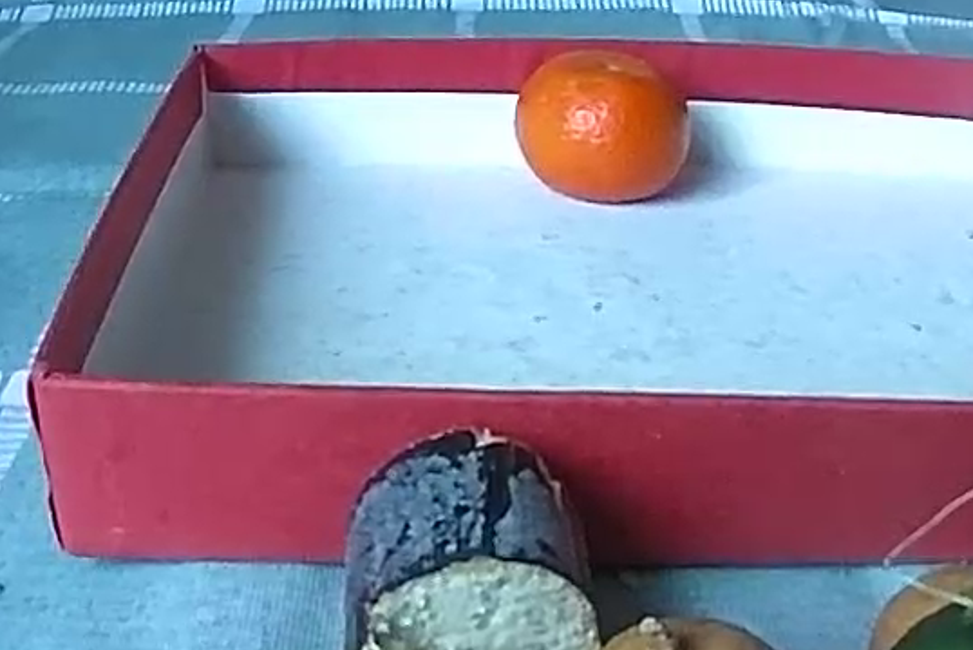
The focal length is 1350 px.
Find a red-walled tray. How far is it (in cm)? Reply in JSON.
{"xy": [322, 221], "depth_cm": 32.9}
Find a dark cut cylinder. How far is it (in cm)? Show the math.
Position in the image: (472, 621)
Opposite edges: (346, 601), (590, 601)
Apparent size = 590 - 346 = 244 px
Physical size ≈ 3.1 cm
Distance = focal length · physical size / apparent size = 1350 · 3.1 / 244 = 17.2 cm
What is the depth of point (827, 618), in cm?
20.0
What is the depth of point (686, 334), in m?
0.276
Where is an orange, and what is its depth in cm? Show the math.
Position in the image: (604, 131)
Opposite edges: (516, 125), (688, 125)
Apparent size = 688 - 516 = 172 px
Physical size ≈ 4.3 cm
Distance = focal length · physical size / apparent size = 1350 · 4.3 / 172 = 33.8 cm
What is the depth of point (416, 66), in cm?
35.5
